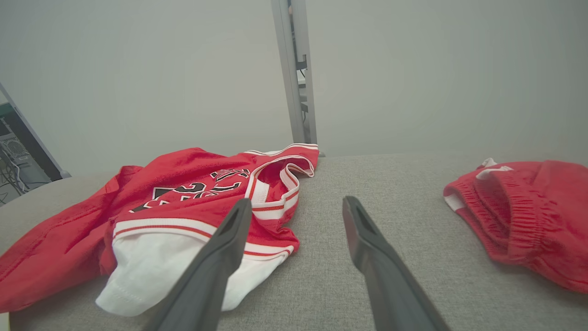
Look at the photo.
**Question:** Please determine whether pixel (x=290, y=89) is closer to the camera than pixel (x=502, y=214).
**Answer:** no

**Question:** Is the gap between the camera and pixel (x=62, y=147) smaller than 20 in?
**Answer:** no

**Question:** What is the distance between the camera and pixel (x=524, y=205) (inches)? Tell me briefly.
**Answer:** Close to 6.3 in.

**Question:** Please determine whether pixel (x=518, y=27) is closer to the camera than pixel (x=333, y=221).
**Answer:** no

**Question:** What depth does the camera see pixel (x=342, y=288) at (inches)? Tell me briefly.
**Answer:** Roughly 6.8 in from the viewpoint.

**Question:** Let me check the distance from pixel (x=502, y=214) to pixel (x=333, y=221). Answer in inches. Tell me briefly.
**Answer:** Close to 5.8 in.

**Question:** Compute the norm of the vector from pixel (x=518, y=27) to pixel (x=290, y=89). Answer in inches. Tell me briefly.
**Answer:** Approximately 19.8 in.

